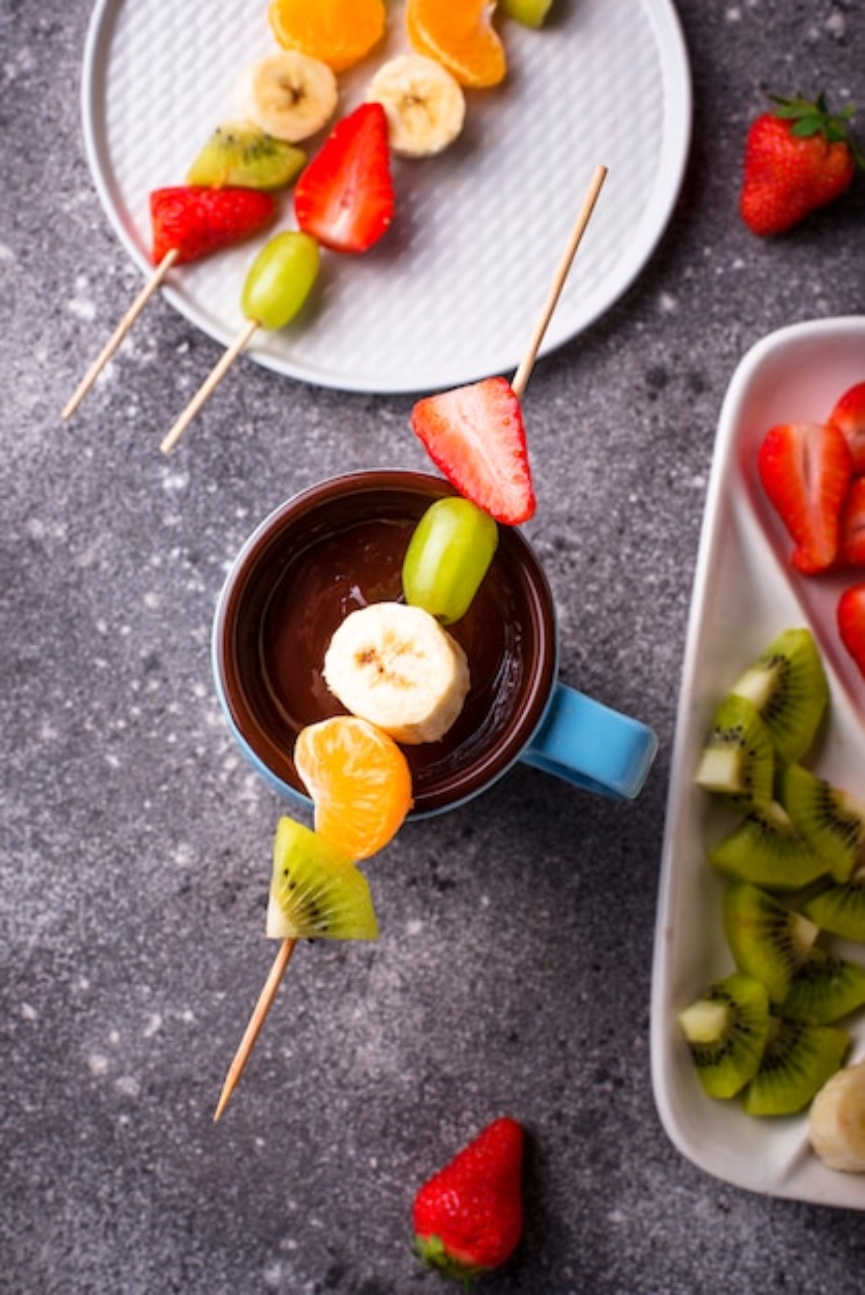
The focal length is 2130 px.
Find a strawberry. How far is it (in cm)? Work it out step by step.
Pixel: (472, 1205)
Edge pixels: (443, 1275), (512, 1120)
Span in pixels = √((512 − 443)² + (1275 − 1120)²) = 170 px
True span ≈ 4.7 cm
Distance from the camera = focal length × true span / span in pixels = 2130 × 4.7 / 170 = 58.9 cm
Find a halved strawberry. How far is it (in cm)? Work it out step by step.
Pixel: (808, 487)
Edge pixels: (799, 423), (818, 569)
Span in pixels = √((818 − 799)² + (569 − 423)²) = 147 px
True span ≈ 4.0 cm
Distance from the camera = focal length × true span / span in pixels = 2130 × 4.0 / 147 = 58.0 cm
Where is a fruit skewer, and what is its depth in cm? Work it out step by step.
Pixel: (520, 389)
Edge pixels: (214, 1118), (603, 166)
Span in pixels = √((603 − 214)² + (1118 − 166)²) = 1028 px
True span ≈ 24.0 cm
Distance from the camera = focal length × true span / span in pixels = 2130 × 24.0 / 1028 = 49.7 cm
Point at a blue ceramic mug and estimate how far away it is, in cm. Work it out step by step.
Pixel: (495, 640)
Edge pixels: (230, 569), (652, 760)
Span in pixels = √((652 − 230)² + (760 − 569)²) = 463 px
True span ≈ 11.5 cm
Distance from the camera = focal length × true span / span in pixels = 2130 × 11.5 / 463 = 52.9 cm
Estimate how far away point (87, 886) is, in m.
0.606
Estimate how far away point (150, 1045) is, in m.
0.605
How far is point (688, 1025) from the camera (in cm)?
57.9
